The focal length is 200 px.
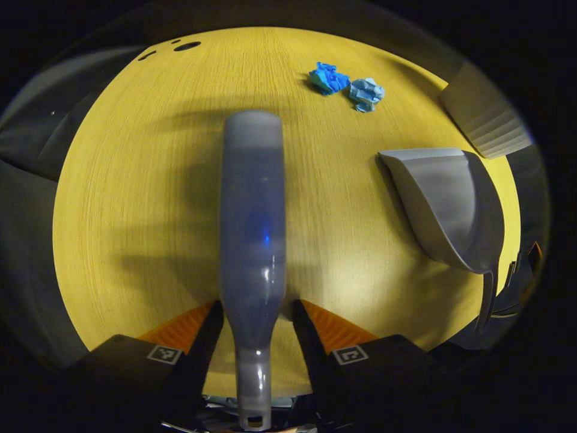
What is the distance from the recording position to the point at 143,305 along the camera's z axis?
11.1cm

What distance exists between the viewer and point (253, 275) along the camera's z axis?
0.097m

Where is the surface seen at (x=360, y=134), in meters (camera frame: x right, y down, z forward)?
(0.075, -0.093, 0.169)

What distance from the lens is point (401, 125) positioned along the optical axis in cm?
18.4

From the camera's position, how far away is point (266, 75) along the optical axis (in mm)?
161

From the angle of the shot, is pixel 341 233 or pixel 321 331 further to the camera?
pixel 341 233

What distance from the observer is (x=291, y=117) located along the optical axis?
0.516 ft

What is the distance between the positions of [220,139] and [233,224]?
0.311 feet

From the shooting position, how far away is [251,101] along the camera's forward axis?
0.499 feet

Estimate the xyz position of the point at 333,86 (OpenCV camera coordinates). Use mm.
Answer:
(56, -157, 158)

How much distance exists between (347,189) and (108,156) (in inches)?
9.13

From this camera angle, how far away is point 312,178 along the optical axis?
15.2cm

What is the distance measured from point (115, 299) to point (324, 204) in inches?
8.34

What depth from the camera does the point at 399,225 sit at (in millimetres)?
163

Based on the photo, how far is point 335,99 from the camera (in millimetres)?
172

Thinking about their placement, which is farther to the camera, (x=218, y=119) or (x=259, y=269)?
(x=218, y=119)

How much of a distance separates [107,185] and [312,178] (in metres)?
0.186

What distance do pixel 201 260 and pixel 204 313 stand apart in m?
0.045

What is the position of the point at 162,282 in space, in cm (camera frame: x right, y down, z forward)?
(-9.7, 5.9, 11.9)

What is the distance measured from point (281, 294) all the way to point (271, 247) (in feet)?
0.111

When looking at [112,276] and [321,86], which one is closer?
[112,276]
